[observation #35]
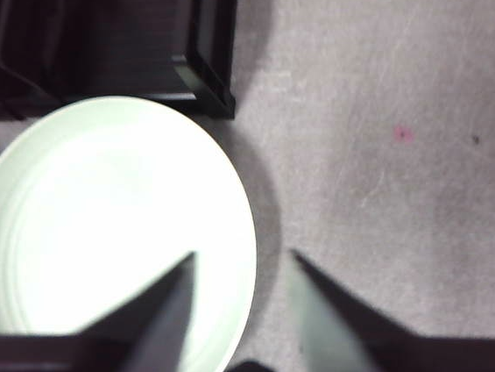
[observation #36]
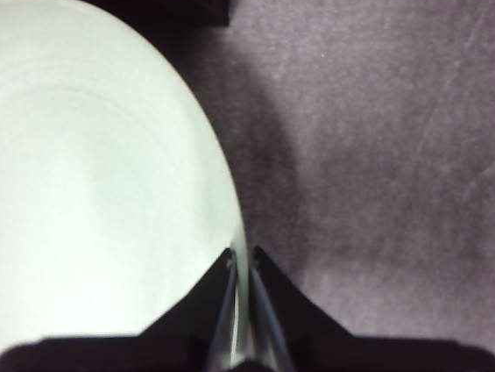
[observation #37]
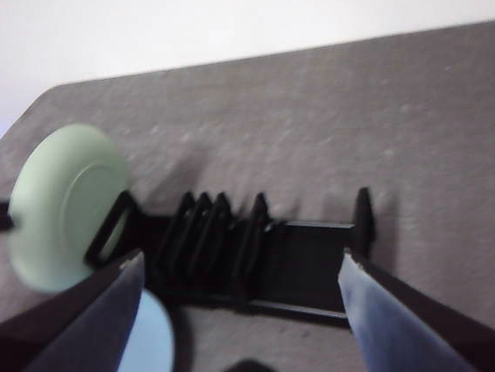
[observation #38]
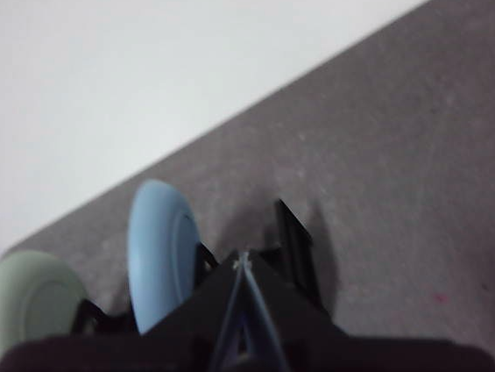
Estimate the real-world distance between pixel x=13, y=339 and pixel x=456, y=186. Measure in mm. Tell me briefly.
roughly 483 mm
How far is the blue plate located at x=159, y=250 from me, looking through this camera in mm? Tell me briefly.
It's about 340 mm away.
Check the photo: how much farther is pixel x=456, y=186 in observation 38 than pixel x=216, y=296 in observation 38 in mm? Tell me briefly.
Around 320 mm, I think.
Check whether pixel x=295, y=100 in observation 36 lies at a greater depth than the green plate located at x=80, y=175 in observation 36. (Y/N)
N
